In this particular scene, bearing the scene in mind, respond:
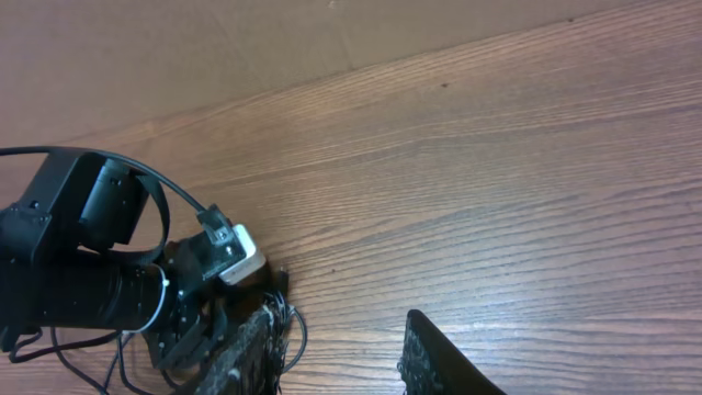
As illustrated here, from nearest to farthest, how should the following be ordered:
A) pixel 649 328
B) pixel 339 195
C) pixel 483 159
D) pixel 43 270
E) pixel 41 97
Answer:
1. pixel 43 270
2. pixel 649 328
3. pixel 483 159
4. pixel 339 195
5. pixel 41 97

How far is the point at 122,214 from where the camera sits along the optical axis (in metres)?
0.265

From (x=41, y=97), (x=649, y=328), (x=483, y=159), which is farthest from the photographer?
(x=41, y=97)

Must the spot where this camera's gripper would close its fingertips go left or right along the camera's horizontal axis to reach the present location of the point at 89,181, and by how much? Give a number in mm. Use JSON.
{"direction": "left", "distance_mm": 183}

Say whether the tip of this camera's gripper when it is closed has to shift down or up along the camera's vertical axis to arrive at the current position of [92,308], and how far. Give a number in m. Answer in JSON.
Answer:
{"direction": "down", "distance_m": 0.047}

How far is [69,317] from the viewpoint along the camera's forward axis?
24.6 centimetres

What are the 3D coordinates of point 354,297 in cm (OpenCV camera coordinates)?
(0.7, 10.9, 38.0)

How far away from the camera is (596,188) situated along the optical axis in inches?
14.10

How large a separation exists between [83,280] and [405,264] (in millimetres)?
281

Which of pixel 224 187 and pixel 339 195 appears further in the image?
pixel 224 187

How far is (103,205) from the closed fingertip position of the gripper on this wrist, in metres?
0.240

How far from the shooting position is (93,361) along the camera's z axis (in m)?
0.439

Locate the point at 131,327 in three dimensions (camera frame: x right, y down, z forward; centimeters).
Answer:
(-17.5, 10.6, 28.5)

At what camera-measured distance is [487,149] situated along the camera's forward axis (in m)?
0.414

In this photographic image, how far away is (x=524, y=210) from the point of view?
36.9 centimetres

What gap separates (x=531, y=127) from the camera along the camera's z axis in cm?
41.0

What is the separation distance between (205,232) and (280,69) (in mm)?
312

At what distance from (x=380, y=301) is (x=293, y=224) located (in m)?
0.146

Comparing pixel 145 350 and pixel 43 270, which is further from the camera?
pixel 145 350

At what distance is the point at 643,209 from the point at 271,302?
382 millimetres

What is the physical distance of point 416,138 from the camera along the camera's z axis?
0.450 m

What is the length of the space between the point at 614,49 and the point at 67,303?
0.599 metres

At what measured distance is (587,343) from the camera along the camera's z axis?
302 mm

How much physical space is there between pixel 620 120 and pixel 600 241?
146 millimetres

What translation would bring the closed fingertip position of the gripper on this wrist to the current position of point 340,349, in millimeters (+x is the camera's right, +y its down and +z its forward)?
(-7, 121, 265)

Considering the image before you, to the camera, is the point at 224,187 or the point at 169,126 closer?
the point at 224,187

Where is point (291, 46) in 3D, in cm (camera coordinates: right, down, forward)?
(-8.0, -21.0, 50.1)
